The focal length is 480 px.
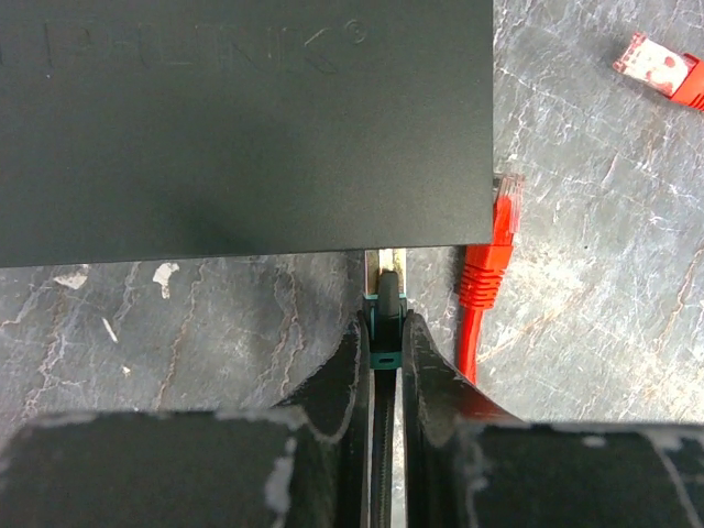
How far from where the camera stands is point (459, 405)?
7.7 centimetres

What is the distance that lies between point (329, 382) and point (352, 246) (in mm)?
42

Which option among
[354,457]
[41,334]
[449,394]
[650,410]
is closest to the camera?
[354,457]

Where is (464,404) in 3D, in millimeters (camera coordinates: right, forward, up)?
(19, 78, -23)

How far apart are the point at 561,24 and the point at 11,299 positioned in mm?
184

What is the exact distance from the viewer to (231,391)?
0.153 m

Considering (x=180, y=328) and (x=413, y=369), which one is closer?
(x=413, y=369)

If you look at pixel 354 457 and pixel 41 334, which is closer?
pixel 354 457

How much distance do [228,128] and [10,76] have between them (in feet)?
0.152

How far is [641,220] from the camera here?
15.7 centimetres

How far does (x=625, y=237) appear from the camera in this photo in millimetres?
158

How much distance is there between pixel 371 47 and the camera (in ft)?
0.379

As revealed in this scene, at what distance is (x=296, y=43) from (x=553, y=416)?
146 millimetres

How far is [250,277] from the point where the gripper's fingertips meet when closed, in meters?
0.045

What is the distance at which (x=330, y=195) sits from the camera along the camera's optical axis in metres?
0.120

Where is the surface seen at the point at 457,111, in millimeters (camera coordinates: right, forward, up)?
(27, 119, 39)

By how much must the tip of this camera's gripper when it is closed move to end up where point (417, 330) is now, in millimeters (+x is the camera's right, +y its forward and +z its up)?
(5, -26, 2)

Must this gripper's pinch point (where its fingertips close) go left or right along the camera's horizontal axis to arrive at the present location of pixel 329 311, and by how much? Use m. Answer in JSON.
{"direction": "left", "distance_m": 0.019}

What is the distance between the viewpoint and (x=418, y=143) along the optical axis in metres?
0.120

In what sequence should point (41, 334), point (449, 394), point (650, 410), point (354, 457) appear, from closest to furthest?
point (354, 457), point (449, 394), point (41, 334), point (650, 410)

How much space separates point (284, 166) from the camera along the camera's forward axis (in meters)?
0.118

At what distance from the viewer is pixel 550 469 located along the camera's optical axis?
3.0 cm

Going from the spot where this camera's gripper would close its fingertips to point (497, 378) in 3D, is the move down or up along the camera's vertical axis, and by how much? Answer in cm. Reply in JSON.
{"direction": "down", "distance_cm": 2.1}

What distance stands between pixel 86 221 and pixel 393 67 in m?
0.081

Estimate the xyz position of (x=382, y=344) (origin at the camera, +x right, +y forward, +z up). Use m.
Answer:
(0.007, 0.112, -0.019)

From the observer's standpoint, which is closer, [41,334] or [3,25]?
[3,25]
